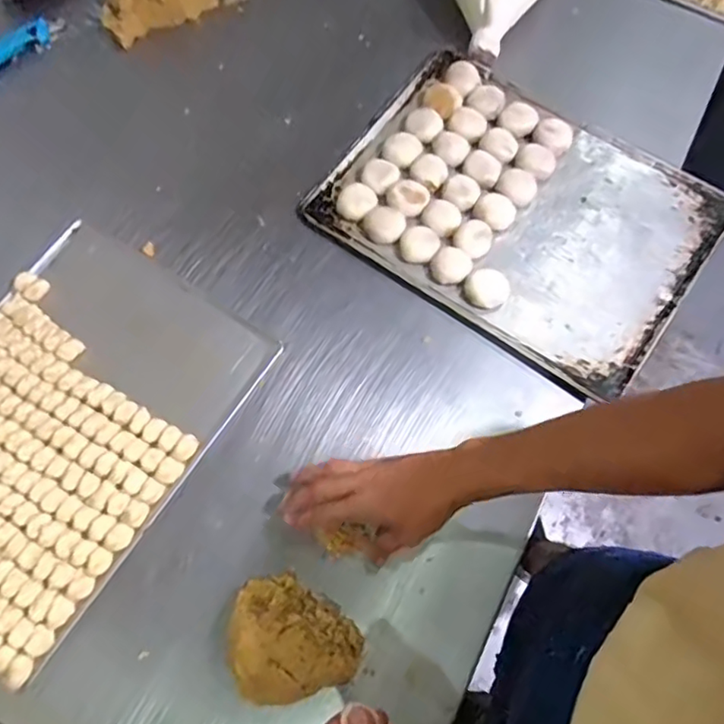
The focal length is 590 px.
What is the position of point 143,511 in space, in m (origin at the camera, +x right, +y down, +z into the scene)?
(-0.245, 0.169, 0.652)

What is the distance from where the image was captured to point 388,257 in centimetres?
76.6

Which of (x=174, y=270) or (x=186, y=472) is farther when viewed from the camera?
(x=174, y=270)

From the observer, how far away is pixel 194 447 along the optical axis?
26.75 inches

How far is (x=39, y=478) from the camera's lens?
66.8cm

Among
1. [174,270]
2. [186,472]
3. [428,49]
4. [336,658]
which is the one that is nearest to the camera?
[336,658]

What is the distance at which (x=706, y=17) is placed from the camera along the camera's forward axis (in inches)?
37.67

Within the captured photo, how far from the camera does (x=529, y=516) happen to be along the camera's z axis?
651mm

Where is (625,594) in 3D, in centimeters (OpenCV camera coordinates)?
(35.4, 31.2, 76.9)

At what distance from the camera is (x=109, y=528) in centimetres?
64.6

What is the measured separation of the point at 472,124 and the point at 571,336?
32.9cm

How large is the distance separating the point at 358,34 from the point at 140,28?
13.06 inches

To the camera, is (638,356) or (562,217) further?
(562,217)

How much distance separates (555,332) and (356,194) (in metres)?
0.311

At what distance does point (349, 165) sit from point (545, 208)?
27.2 cm

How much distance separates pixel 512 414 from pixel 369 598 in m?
0.274

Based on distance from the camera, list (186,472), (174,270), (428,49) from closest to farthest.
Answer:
1. (186,472)
2. (174,270)
3. (428,49)

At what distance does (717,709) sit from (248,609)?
42.5 centimetres

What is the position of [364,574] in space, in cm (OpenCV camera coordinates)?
(0.3, 23.3, 63.1)

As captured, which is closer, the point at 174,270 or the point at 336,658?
the point at 336,658

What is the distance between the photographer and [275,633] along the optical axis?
21.96 inches

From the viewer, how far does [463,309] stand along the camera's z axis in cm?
73.7

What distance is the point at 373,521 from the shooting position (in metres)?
0.566
